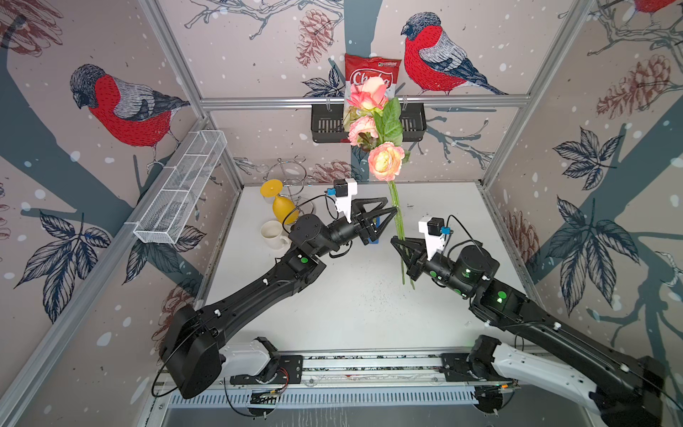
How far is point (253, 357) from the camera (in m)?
0.581
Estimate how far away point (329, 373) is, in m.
0.749
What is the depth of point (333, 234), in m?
0.572
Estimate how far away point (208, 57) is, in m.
0.845
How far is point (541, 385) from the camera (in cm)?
55.0
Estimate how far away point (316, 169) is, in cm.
122.9
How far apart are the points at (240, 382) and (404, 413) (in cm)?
45.8
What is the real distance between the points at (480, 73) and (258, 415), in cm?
125.2
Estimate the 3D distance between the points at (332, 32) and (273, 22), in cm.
17.8
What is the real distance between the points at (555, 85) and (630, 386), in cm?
87.7
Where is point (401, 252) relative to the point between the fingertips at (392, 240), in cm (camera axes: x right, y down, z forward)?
1.9, 2.6, -1.5
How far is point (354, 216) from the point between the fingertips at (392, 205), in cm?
9.6
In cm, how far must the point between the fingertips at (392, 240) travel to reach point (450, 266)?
14.6
